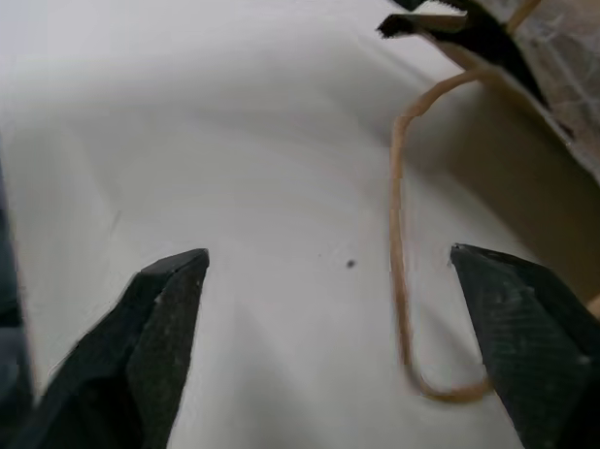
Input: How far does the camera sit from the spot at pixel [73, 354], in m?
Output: Somewhere near 0.060 m.
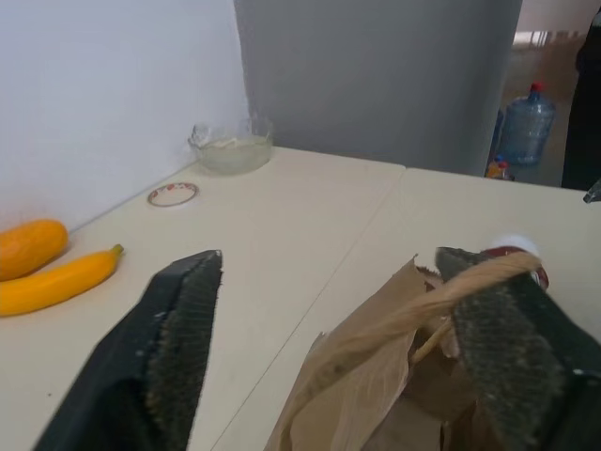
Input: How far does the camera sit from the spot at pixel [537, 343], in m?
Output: Somewhere near 0.064 m.
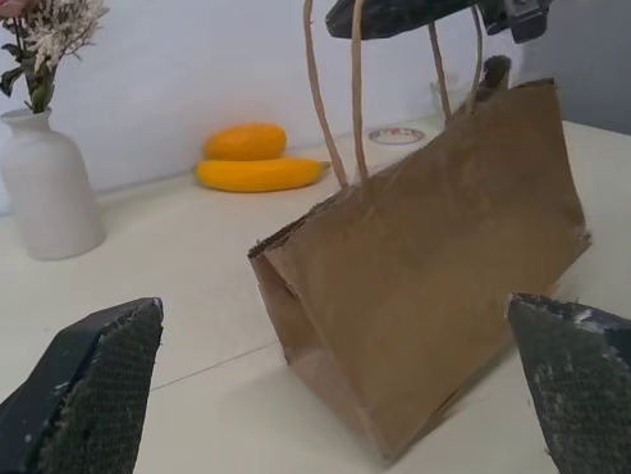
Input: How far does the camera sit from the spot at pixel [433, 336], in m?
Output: Somewhere near 0.274 m.
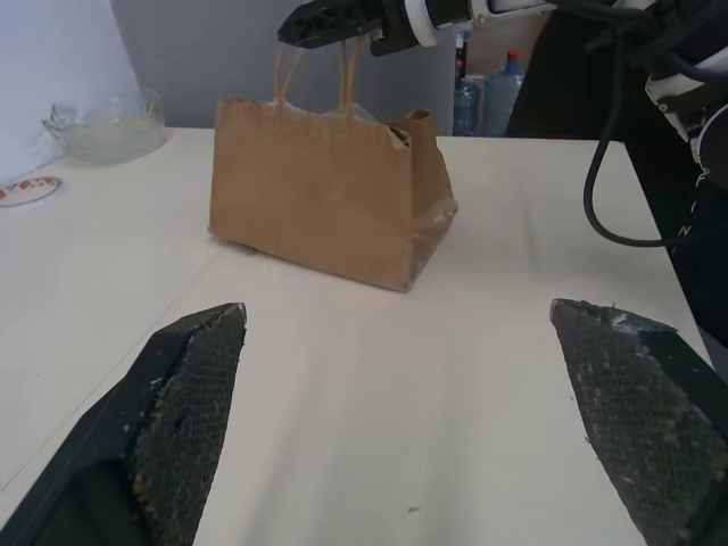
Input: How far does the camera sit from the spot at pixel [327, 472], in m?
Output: Somewhere near 0.239 m.
